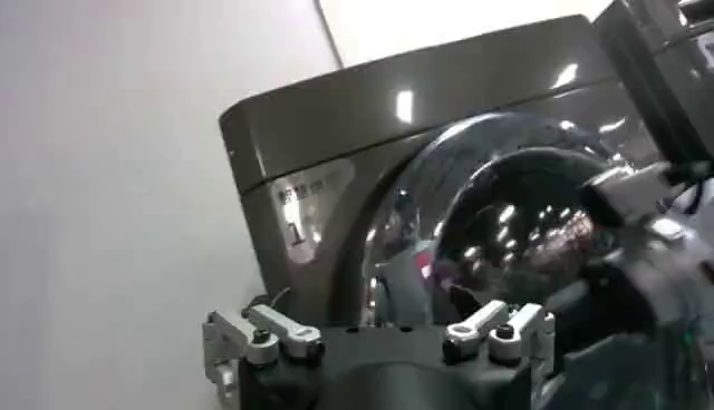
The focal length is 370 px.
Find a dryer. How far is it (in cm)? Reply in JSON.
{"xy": [358, 187], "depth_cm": 49.7}
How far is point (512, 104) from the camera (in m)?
0.55
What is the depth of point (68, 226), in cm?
109.9
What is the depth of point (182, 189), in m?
1.17
